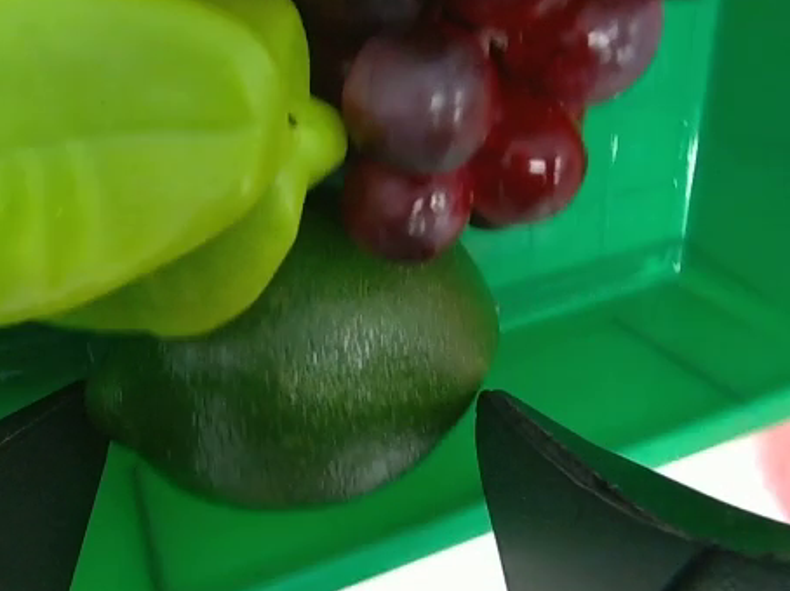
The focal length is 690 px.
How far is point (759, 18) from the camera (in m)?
0.180
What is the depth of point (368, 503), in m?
0.152
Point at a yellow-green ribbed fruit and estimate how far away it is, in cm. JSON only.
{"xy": [73, 141], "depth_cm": 7.9}
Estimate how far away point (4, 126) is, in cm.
7.9
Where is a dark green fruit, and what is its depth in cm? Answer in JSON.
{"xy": [300, 383], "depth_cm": 11.4}
